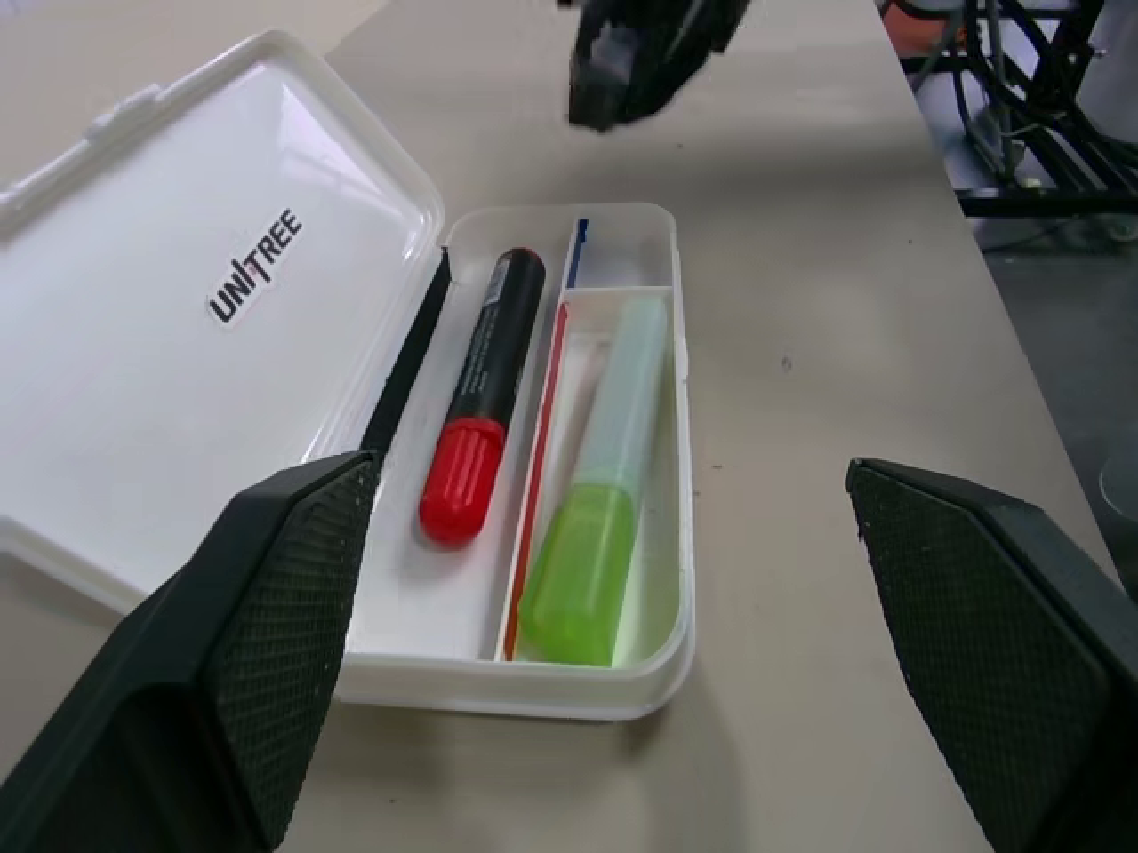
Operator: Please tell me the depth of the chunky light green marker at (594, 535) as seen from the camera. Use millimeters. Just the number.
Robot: 160
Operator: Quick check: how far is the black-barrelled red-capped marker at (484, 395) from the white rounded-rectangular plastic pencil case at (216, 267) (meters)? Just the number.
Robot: 0.078
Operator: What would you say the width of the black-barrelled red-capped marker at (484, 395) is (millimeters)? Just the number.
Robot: 17
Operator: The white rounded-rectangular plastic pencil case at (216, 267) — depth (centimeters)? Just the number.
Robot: 18.0
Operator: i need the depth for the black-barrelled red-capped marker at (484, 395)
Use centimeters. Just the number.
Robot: 20.3
